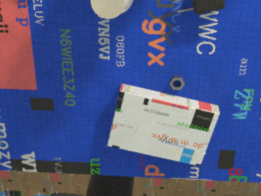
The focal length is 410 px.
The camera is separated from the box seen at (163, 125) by 513 mm.
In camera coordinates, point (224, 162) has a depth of 558 mm.
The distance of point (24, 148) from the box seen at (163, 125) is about 199 mm.
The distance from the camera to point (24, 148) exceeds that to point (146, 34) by 90 mm.
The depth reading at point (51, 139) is 562 mm.
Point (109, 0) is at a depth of 362 mm.
